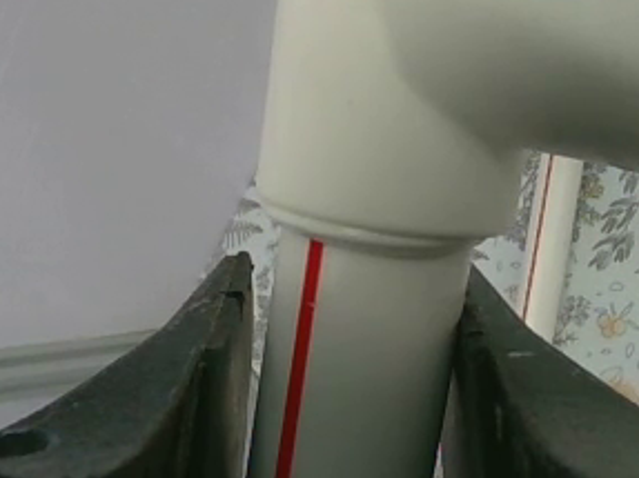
point-to-point distance the spot at (310, 5)–the spot at (43, 432) (centimeters) = 6
the spot at (230, 181) depth estimate (centimeters) = 72
the spot at (617, 54) distance from the spot at (105, 134) (centimeters) = 57
distance camera to the spot at (617, 54) (centimeters) = 8
